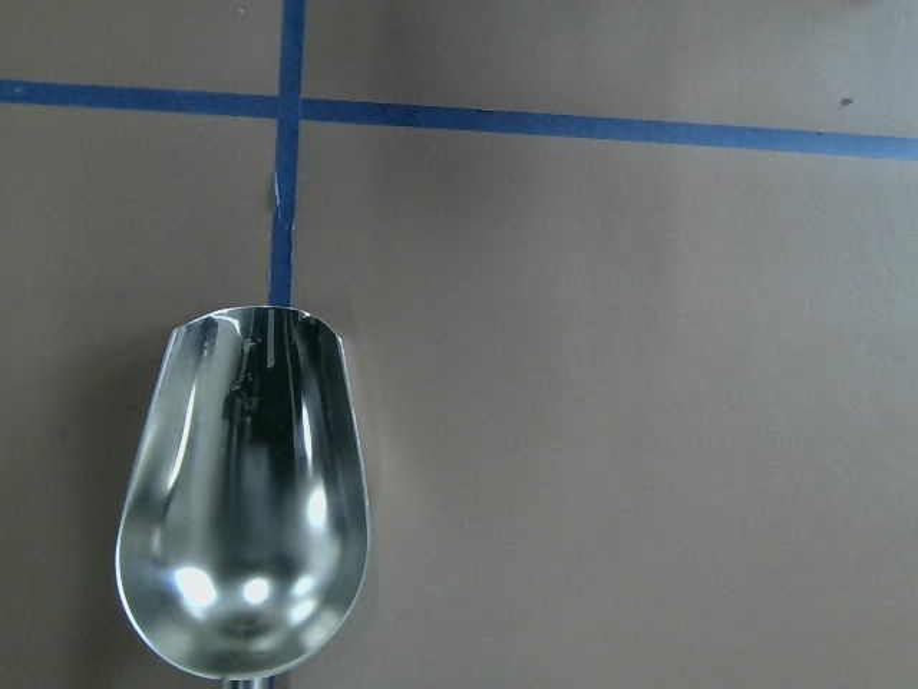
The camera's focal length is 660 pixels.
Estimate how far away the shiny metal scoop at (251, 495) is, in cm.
26.9
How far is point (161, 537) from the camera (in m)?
0.27
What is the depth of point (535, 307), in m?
0.31
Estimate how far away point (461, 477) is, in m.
0.31
